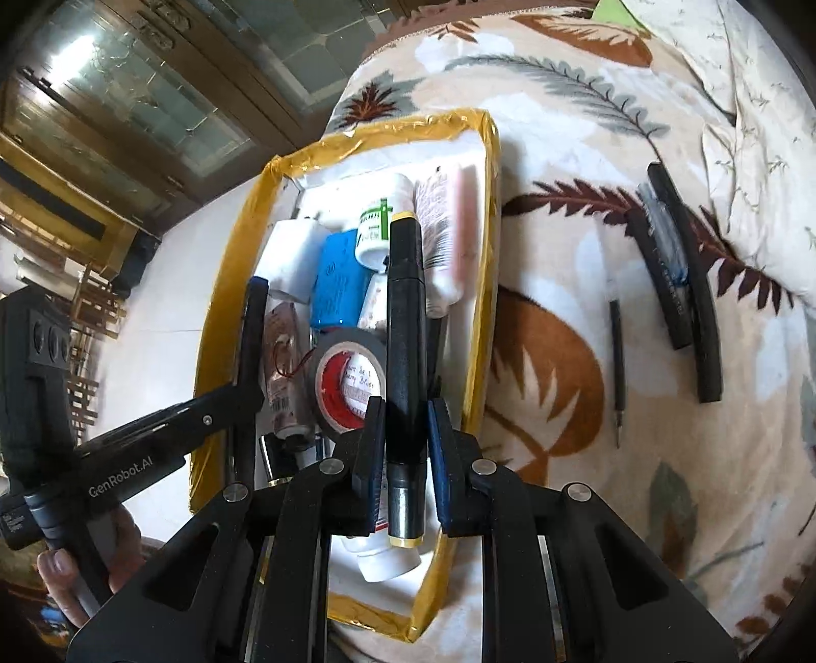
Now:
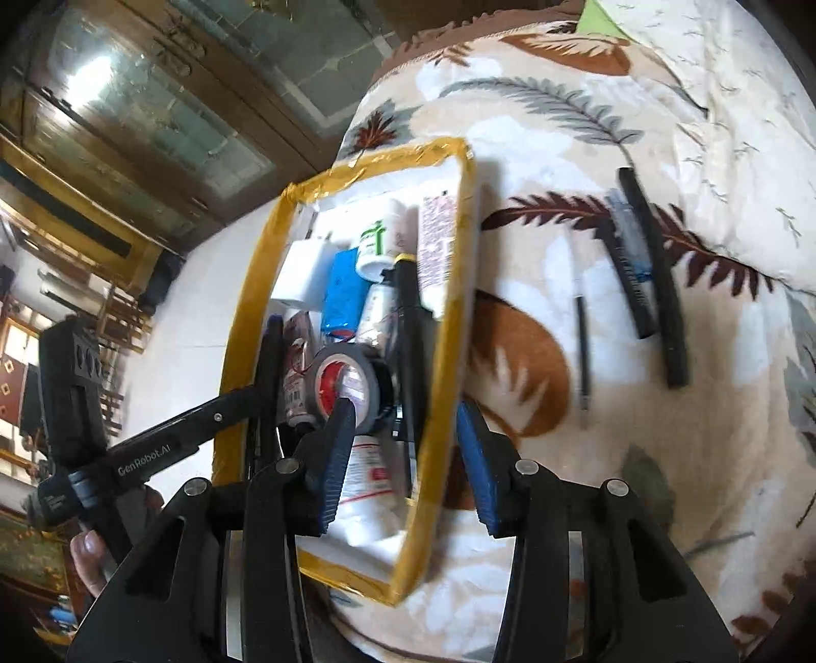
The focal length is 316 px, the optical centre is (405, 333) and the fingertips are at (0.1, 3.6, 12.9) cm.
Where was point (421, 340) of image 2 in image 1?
[436, 341]
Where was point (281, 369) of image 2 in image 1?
[265, 370]
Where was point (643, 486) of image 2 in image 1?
[669, 502]
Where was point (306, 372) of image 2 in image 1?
[295, 374]
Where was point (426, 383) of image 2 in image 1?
[446, 391]
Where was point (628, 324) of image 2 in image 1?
[662, 333]
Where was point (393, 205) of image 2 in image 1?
[401, 181]
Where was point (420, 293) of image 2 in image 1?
[434, 285]
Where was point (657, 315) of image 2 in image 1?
[691, 325]
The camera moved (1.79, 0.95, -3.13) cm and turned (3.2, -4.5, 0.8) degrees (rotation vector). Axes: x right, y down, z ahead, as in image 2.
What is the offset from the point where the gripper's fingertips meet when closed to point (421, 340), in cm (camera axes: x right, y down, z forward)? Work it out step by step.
Match in image 1: (436, 341)
Lens distortion: small
Corrected for the turn = (436, 341) rotated by (-3.2, 4.5, -0.8) degrees = (462, 358)
Shift in x = 462 - 421 = 41 px
Pixels from centre = 462 - 405 = 57 px
Depth = (focal length * move right - pixels from centre * move ahead) / shift = (316 * 1.79 - 57 * (-3.13)) / 41 = (565.64 - (-178.41)) / 41 = 744.05 / 41 = 18.1 cm
Right of the camera = (x - centre x) * depth / focal length = (421 - 405) * 18.1 / 316 = 0.9 cm
Down from the camera = (y - centre y) * depth / focal length = (340 - 333) * 18.1 / 316 = 0.4 cm
From the fingertips = (right, down, depth) - fingertips = (0.9, 0.4, 18.1) - (0.1, 3.6, 12.9) = (0.8, -3.2, 5.2) cm
Between the fingers? no
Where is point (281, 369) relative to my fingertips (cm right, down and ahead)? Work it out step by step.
Match in image 1: (265, 370)
Lens distortion: small
Corrected for the turn = (265, 370) rotated by (-3.2, 4.5, -0.8) degrees = (293, 388)
Shift in y = 388 - 369 = 19 px
Pixels from centre = 388 - 333 = 55 px
Depth = (focal length * move down - pixels from centre * move ahead) / shift = (316 * 0.95 - 55 * (-3.13)) / 19 = (300.2 - (-172.15)) / 19 = 472.35 / 19 = 24.9 cm
Right of the camera ~ -10.3 cm
Down from the camera ~ 3.0 cm
From the fingertips = (right, down, depth) - fingertips = (-10.3, 3.0, 24.9) - (0.1, 3.6, 12.9) = (-10.4, -0.6, 12.0) cm
Between the fingers? no
